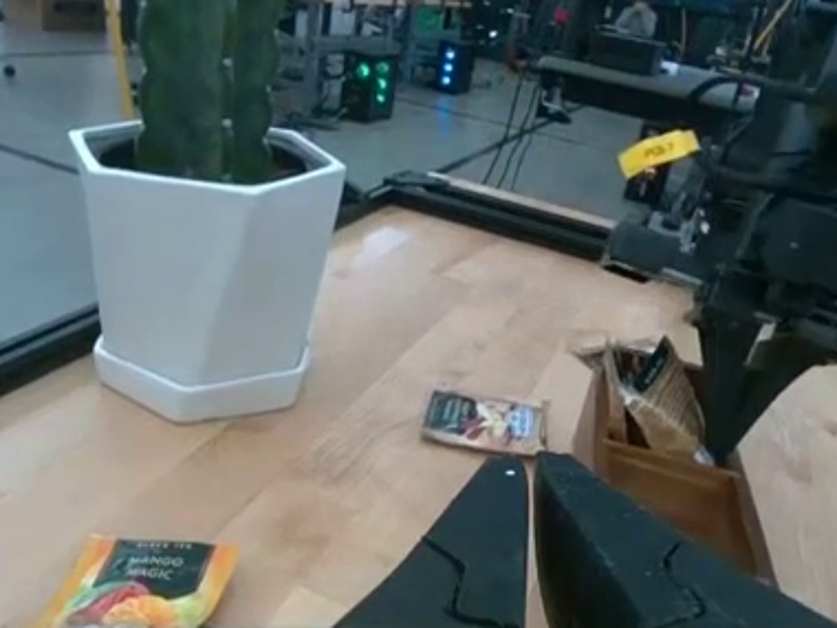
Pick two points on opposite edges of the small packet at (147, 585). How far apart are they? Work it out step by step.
True span ≈ 6.3 cm
Edges: (64, 585), (225, 585)
Span in pixels = 225 - 64 = 161 px
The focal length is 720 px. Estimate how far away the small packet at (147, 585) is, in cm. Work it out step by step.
Distance = focal length × true span / span in pixels = 720 × 6.3 / 161 = 28.2 cm
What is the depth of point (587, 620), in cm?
7.8
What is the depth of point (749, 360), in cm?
36.4
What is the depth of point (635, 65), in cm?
119.9
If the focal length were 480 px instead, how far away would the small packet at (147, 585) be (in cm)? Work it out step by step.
Distance = focal length × true span / span in pixels = 480 × 6.3 / 161 = 18.8 cm
